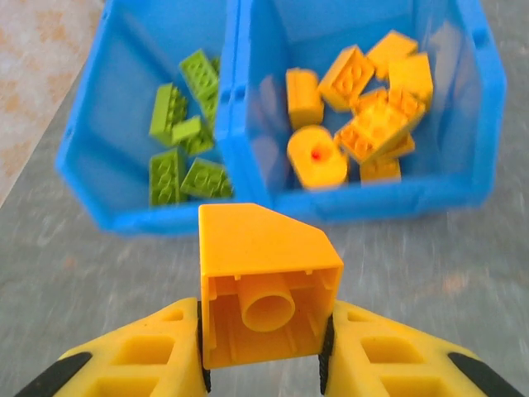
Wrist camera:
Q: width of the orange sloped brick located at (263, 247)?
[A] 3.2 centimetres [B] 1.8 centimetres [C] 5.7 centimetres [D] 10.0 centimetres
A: A
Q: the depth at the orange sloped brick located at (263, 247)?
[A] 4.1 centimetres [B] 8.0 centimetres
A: B
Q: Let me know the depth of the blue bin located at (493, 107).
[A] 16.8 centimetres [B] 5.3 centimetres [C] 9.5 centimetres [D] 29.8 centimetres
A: A
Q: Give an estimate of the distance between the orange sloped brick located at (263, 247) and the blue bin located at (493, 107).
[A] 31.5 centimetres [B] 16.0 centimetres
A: B
